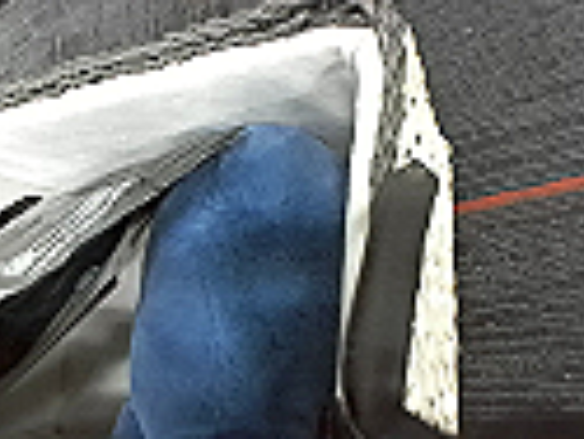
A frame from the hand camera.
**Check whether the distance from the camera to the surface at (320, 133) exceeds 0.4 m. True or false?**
false

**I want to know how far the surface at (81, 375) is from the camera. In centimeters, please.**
Somewhere near 40.1 cm.

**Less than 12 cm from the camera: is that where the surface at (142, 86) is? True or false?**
false

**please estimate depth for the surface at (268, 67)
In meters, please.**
About 0.190 m from the camera.

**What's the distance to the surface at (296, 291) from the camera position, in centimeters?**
Close to 19.9 cm.

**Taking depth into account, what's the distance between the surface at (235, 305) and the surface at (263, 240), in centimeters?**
About 3.5 cm.

